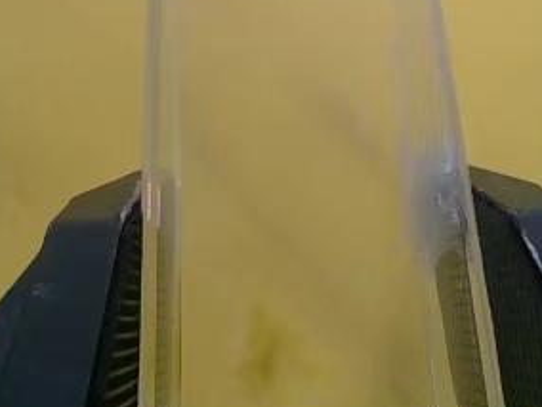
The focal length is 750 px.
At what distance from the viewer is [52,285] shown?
0.227 feet

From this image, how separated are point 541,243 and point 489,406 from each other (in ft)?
0.057

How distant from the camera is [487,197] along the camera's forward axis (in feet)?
0.274

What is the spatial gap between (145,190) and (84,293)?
20mm

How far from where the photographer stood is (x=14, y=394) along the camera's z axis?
6.1cm

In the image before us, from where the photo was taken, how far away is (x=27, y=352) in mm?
64

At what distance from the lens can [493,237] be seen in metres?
0.081

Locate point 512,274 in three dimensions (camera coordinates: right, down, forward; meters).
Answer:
(0.024, 0.007, 0.077)

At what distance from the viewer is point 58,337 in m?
0.065

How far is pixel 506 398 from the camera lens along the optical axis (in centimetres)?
7.6

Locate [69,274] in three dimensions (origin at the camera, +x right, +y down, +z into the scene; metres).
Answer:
(-0.019, 0.007, 0.070)

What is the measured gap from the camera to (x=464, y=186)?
8.3 centimetres

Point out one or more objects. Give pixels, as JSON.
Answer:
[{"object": "clear cover", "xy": [287, 33]}]
